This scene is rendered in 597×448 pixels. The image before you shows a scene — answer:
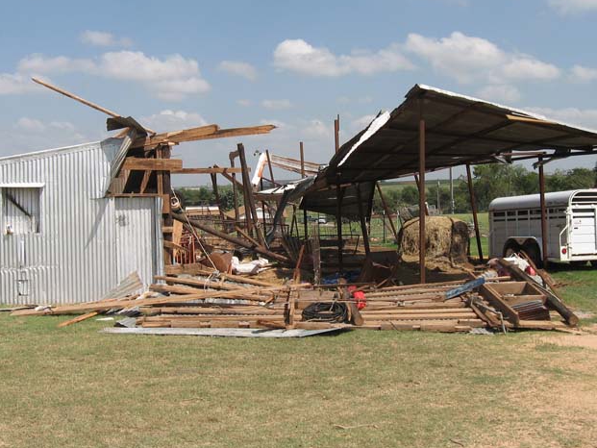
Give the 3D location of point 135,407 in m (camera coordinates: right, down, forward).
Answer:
(-1.72, 1.93, 7.07)

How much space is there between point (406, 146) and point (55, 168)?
871 cm

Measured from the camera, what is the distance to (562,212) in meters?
17.4

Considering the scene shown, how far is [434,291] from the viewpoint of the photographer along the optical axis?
12.3 metres

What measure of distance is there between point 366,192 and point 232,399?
1697 cm

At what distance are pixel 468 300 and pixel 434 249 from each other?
8874mm

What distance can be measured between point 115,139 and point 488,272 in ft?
29.3

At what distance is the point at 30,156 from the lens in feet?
50.5

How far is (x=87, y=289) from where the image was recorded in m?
15.4

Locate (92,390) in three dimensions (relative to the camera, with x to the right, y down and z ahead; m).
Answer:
(-2.39, 1.94, 7.80)

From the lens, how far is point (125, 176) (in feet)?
52.4

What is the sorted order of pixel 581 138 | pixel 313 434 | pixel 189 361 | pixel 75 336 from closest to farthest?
pixel 313 434
pixel 189 361
pixel 75 336
pixel 581 138

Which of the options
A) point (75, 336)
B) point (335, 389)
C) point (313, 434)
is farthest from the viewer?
point (75, 336)

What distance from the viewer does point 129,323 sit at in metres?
12.2

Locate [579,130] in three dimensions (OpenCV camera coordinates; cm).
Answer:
(582, -195, 1389)

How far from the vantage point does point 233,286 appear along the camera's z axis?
48.6 ft

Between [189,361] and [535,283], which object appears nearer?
[189,361]

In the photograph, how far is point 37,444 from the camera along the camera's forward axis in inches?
234

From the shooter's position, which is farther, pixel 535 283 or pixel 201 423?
pixel 535 283

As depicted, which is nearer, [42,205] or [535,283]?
[535,283]

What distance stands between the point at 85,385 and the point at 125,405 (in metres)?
1.16

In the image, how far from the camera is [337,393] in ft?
24.4

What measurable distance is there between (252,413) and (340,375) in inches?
70.3
